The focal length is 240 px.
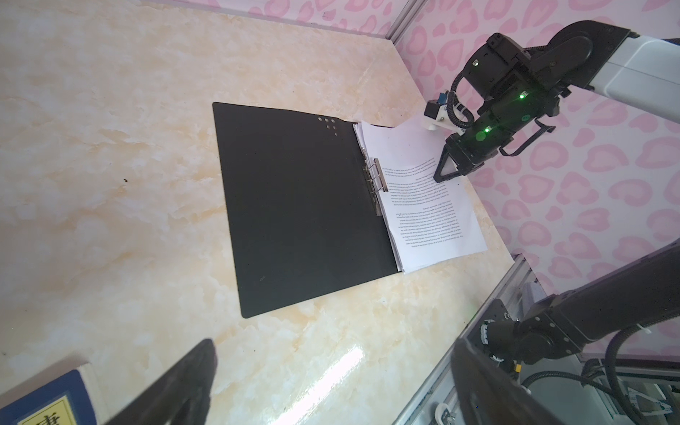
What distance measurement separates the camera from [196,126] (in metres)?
0.349

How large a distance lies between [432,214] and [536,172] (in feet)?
1.048

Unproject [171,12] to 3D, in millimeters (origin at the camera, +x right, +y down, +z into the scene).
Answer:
(-281, -311, 396)

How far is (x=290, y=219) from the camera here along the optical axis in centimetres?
37.1

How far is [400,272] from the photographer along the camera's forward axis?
448 mm

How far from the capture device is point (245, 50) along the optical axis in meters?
0.449

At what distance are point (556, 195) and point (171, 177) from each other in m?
0.814

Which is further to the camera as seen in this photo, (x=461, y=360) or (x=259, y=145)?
(x=259, y=145)

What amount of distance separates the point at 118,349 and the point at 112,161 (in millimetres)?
199

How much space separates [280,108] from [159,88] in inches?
7.09

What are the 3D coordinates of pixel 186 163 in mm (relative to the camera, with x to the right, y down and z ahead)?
(-209, -62, 324)

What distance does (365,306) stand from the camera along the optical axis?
0.386 metres

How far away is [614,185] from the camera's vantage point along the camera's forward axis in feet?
1.784

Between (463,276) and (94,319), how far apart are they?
0.593 m

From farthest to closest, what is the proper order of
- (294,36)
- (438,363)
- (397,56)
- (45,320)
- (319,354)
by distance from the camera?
(397,56) > (294,36) > (438,363) > (319,354) > (45,320)

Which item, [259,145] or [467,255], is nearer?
[259,145]

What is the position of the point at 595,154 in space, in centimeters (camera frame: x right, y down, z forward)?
(55.9, -11.7, 55.2)

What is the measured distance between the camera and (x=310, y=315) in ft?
1.108

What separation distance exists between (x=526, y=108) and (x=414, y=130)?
299 millimetres

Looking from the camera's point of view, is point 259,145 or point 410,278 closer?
point 259,145

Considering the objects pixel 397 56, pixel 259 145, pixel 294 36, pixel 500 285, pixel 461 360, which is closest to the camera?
pixel 461 360

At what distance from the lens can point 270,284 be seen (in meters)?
0.322

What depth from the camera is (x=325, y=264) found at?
14.68 inches
